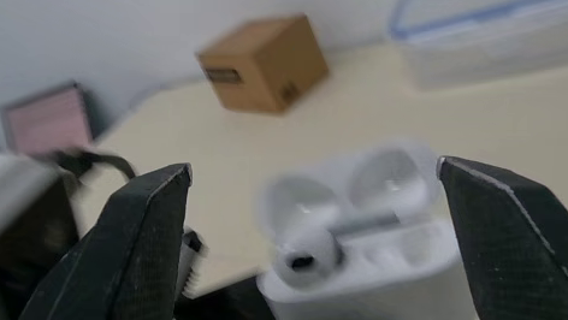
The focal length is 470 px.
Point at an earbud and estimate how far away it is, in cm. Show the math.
Position in the image: (308, 259)
Edge pixels: (275, 271), (337, 242)
Span in pixels = √((337 − 275)² + (271 − 242)²) = 68 px
Actual span ≈ 2.0 cm
Distance from the camera = focal length × actual span ÷ span in pixels = 470 × 2.0 ÷ 68 = 13.8 cm
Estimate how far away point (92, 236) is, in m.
0.070
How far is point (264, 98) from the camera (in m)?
0.650
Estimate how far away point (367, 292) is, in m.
0.127
